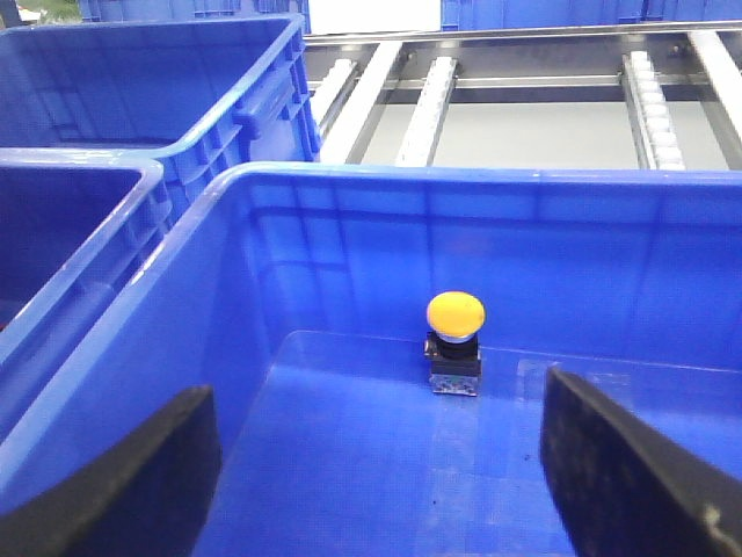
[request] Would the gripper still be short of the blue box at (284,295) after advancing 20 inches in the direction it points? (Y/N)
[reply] N.
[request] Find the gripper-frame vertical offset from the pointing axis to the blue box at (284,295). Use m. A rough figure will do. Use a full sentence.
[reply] The up/down offset of the blue box at (284,295) from the tool axis, in the gripper's frame, is 0.10 meters down.
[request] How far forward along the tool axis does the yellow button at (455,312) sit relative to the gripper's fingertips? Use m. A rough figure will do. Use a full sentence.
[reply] The axial distance from the jaws to the yellow button at (455,312) is 0.23 meters.
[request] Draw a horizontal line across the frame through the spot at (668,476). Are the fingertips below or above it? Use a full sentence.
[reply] The fingertips appear above the spot at (668,476) in the frame.
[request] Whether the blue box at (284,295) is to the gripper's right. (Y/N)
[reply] N.
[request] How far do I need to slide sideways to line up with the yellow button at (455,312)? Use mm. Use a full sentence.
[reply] To line the gripper up with the yellow button at (455,312), it needs to move 54 millimeters right.
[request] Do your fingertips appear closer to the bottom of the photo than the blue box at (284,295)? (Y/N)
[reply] Y.
